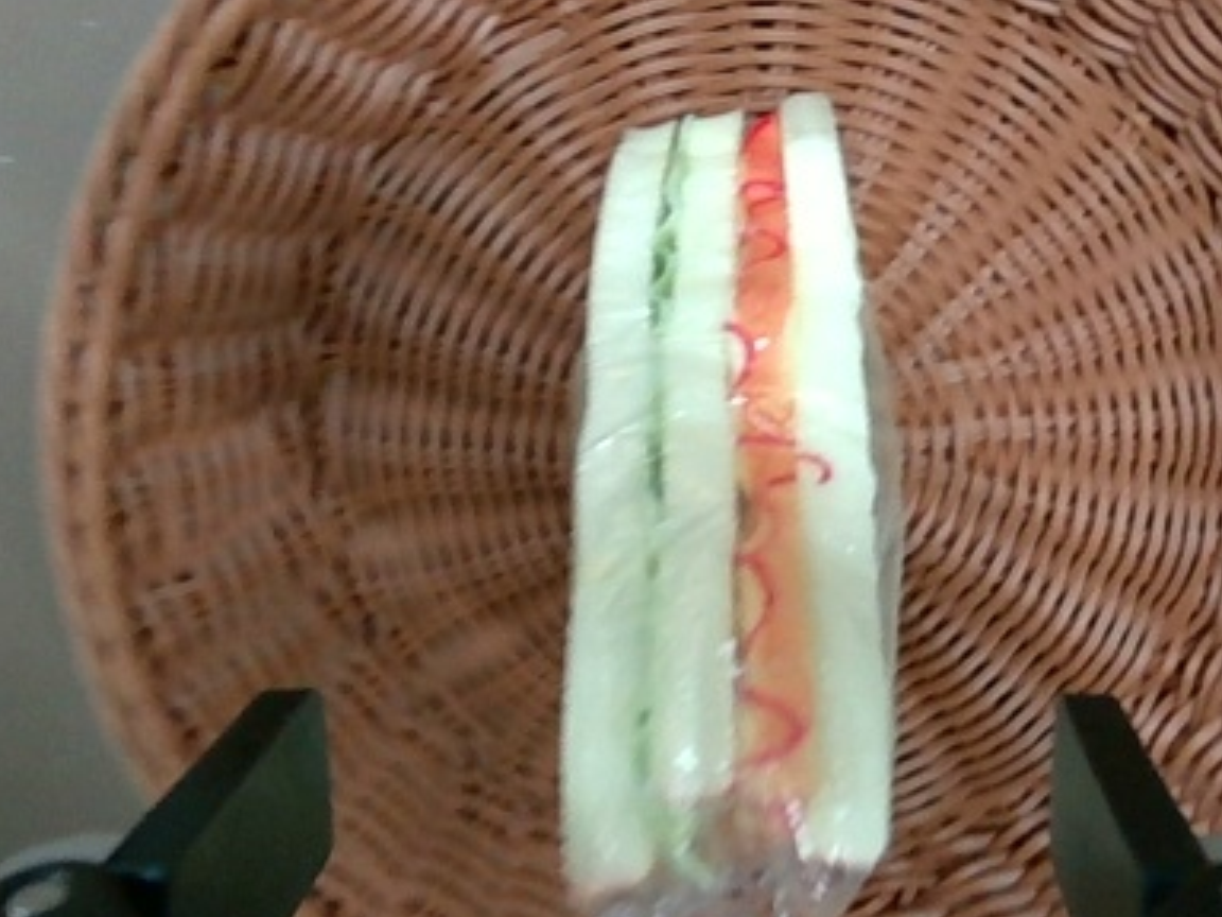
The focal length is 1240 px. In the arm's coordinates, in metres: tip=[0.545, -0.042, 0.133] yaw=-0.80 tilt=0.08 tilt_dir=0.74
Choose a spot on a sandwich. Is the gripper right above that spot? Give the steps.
Sandwich: pixel (727, 542)
Going straight down, the gripper lands at: (707, 663)
Gap right in the picture ≈ 0.002 m
Gap up in the picture ≈ 0.015 m
Picture right, in the arm's axes = (cos(yaw), sin(yaw)) = (cos(-0.80), sin(-0.80)) = (0.697, -0.717)
Picture up, in the arm's axes = (-sin(yaw), cos(yaw)) = (0.717, 0.697)
Move = gap right × picture right + gap up × picture up = 0.002 × (0.697, -0.717) + 0.015 × (0.717, 0.697) = (0.012, 0.009) m
Target = tip + move = (0.545, -0.042) + (0.012, 0.009) = (0.557, -0.033) m
Length of the move = √(0.012² + 0.009²) = 0.015 m
Lined up (within 0.02 m)? 0.015 < 0.02, so yes
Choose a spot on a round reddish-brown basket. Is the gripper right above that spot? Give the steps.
Round reddish-brown basket: pixel (1198, 269)
Going straight down, the gripper lands at: (707, 663)
Gap right in the picture ≈ 0.105 m
Gap up in the picture ≈ 0.052 m
Picture right, in the arm's axes = (cos(yaw), sin(yaw)) = (cos(-0.80), sin(-0.80)) = (0.697, -0.717)
Picture up, in the arm's axes = (-sin(yaw), cos(yaw)) = (0.717, 0.697)
Move = gap right × picture right + gap up × picture up = 0.105 × (0.697, -0.717) + 0.052 × (0.717, 0.697) = (0.110, -0.039) m
Target = tip + move = (0.545, -0.042) + (0.110, -0.039) = (0.655, -0.081) m
Length of the move = √(0.110² + (-0.039)²) = 0.117 m
Lined up (within 0.02 m)? 0.117 ≥ 0.02, so no
